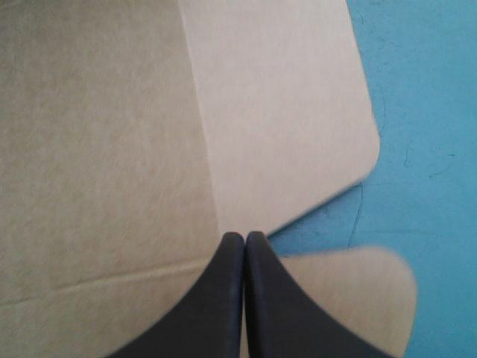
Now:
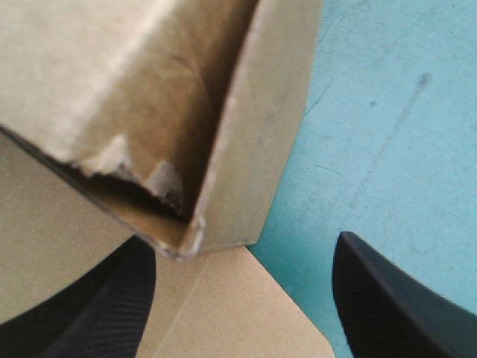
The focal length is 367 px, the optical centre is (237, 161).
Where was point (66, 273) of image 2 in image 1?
[84, 147]
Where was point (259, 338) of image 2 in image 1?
[285, 120]
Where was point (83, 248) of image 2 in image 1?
[92, 121]
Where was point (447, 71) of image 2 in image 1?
out of view
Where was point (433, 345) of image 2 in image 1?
on the gripper
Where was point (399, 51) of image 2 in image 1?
out of view
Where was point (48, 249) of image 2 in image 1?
[58, 136]
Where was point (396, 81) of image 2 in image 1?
out of view
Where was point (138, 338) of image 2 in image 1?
on the gripper
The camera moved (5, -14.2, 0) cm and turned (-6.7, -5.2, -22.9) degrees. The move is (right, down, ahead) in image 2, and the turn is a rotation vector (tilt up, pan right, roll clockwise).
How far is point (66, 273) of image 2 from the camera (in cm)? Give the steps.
In image 1: (84, 147)
Lens distortion: small
With the camera's turn undone = (84, 147) rotated by (6.7, 5.2, 22.9) degrees = (144, 54)
Parallax in y = 54 - 273 = -219 px
Pixels from centre = 54 - 161 = -107 px
Depth = (focal length * move down - pixels from centre * move ahead) / parallax = (367 * (-14.2) - (-107) * 0) / (-219) = (-5211.4 - 0) / (-219) = -5211.4 / (-219) = 23.8 cm
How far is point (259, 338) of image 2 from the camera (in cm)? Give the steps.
In image 1: (285, 120)
Lens distortion: small
With the camera's turn undone = (285, 120) rotated by (6.7, 5.2, 22.9) degrees = (341, 105)
Parallax in y = 105 - 338 = -233 px
Pixels from centre = 105 - 161 = -56 px
Depth = (focal length * move down - pixels from centre * move ahead) / parallax = (367 * (-14.2) - (-56) * 0) / (-233) = (-5211.4 - 0) / (-233) = -5211.4 / (-233) = 22.4 cm
